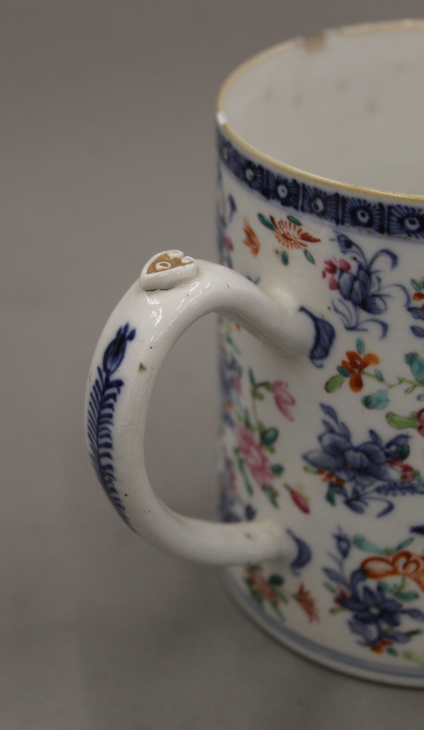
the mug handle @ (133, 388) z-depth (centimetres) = 35
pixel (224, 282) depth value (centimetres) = 36
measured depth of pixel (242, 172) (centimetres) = 38
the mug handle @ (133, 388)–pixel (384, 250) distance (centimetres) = 7
